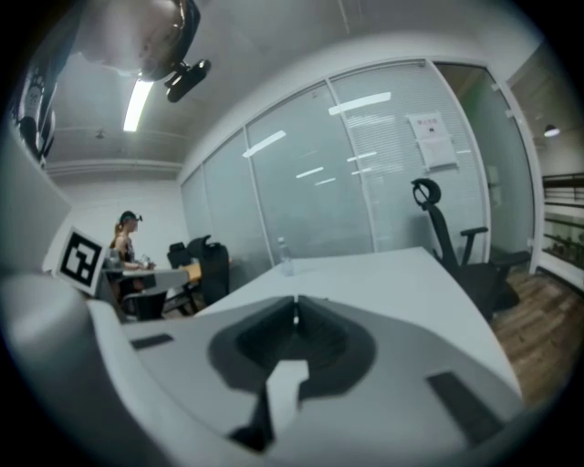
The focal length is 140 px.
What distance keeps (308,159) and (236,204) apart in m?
1.083

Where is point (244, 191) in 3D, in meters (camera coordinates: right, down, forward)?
(-0.635, -0.492, 1.607)

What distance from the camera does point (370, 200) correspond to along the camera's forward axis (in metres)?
1.009

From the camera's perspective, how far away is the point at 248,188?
156.3 cm

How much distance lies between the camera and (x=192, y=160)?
84.25 inches

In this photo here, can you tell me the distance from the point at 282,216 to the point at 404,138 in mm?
1309

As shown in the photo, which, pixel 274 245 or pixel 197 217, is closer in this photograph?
pixel 274 245

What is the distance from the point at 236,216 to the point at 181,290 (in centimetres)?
226.6

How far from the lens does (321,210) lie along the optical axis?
1.211 metres

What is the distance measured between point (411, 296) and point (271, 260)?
4.641 feet

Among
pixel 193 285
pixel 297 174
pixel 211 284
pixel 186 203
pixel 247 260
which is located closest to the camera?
pixel 211 284

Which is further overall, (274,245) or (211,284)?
(274,245)

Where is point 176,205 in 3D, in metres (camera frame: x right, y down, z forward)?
(-2.675, -0.587, 2.503)

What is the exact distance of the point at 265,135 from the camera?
133.1 centimetres

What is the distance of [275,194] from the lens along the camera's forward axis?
140.8cm

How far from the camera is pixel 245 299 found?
23.64 inches

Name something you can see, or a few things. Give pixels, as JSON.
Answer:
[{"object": "desk", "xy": [164, 281]}]

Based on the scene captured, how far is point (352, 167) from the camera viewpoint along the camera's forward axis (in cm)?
102.0
